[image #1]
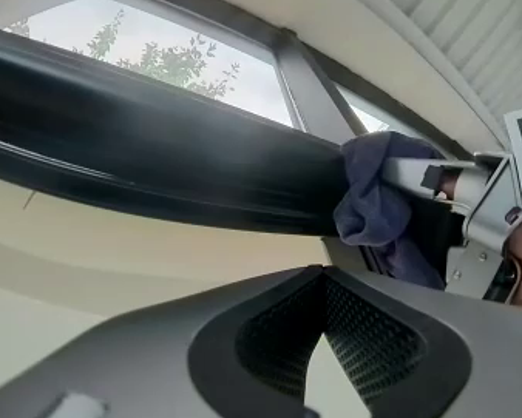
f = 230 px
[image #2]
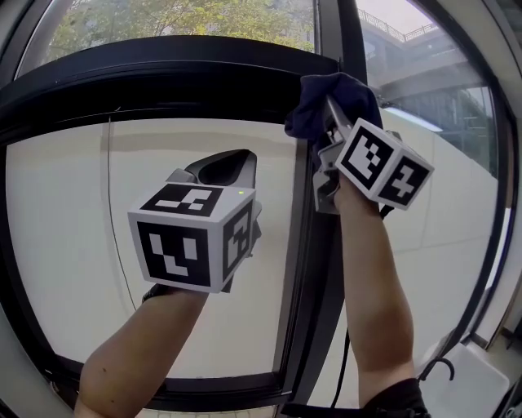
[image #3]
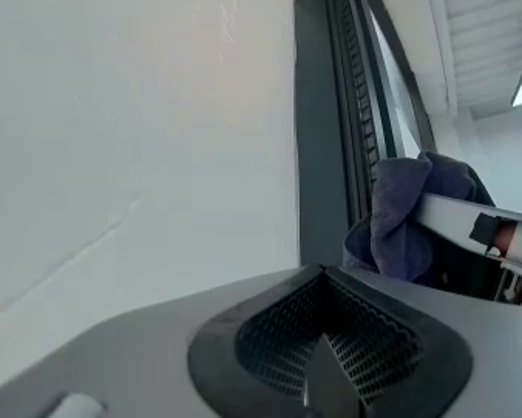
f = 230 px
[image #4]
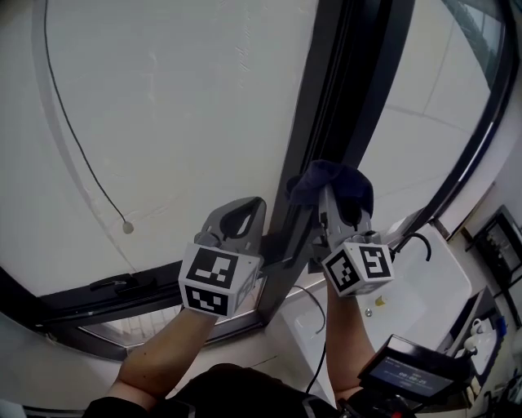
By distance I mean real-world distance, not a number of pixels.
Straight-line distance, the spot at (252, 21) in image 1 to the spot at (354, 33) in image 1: 0.461m.
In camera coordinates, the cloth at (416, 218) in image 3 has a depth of 0.150m.
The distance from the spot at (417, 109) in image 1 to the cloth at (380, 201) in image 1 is 1.440m.
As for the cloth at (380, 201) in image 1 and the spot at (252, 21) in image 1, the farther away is the spot at (252, 21) in image 1.
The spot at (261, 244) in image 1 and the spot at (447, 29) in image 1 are 1.770m apart.
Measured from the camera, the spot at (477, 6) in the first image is 0.713m away.
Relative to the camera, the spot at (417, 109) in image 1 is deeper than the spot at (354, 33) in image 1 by 0.376m.
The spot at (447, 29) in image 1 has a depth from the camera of 0.899m.
